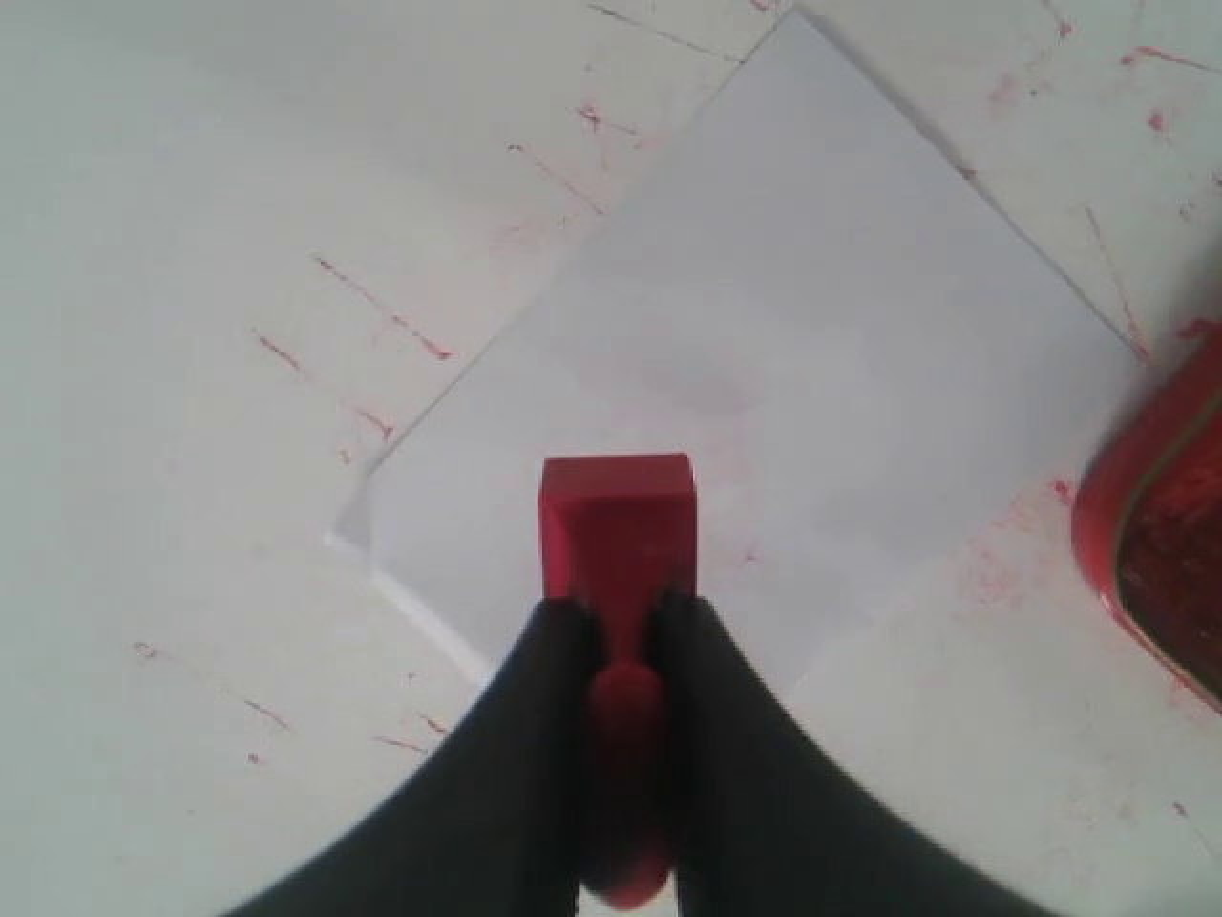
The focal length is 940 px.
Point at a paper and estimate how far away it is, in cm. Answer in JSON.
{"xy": [804, 314], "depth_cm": 21.0}
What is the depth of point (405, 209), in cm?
20.9
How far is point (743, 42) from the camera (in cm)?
20.2
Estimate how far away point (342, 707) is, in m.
0.23
